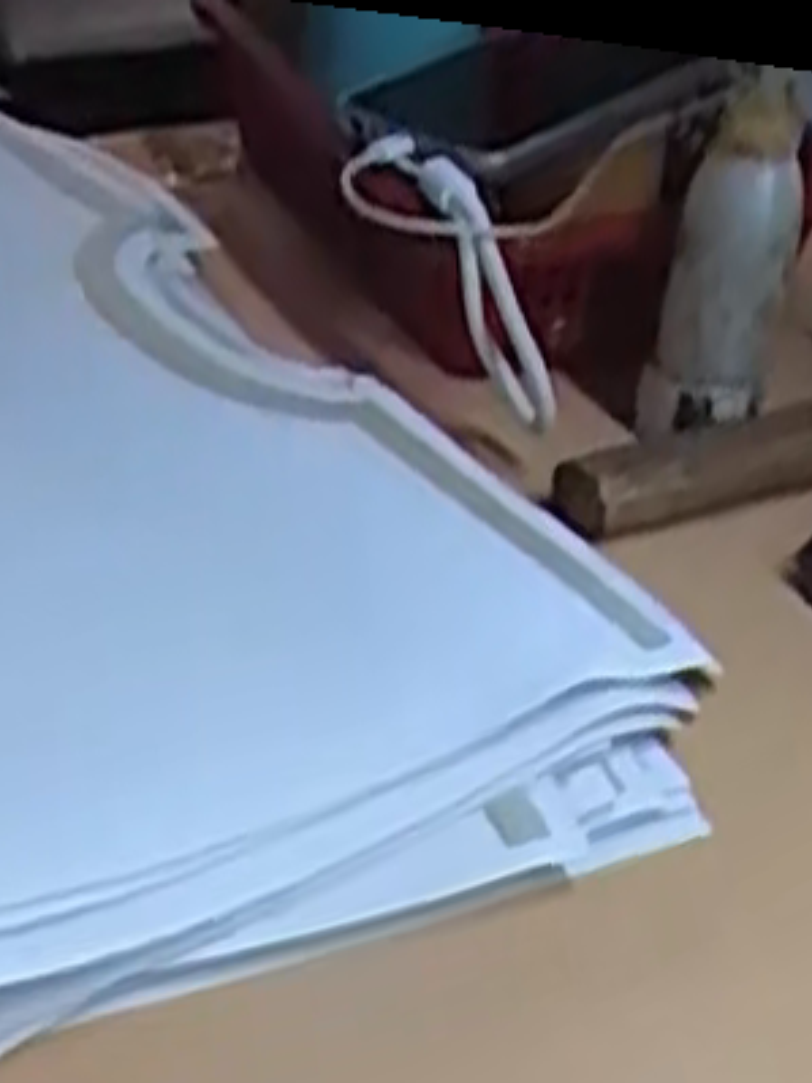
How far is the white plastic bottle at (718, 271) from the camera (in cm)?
65.1
